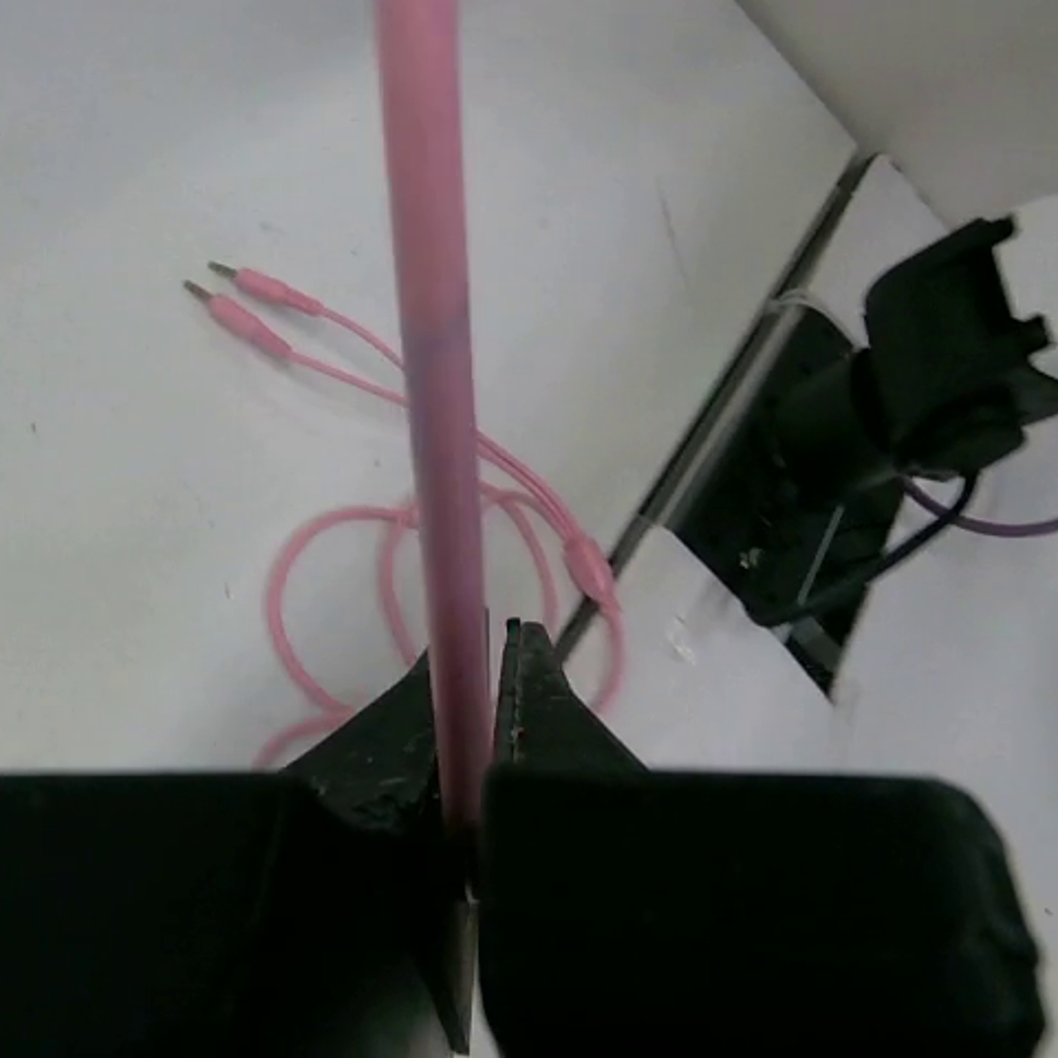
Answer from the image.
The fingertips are 17 cm off the table.
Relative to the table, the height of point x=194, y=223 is 0 cm.
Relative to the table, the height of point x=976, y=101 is 7 cm.
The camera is 29 cm above the table.
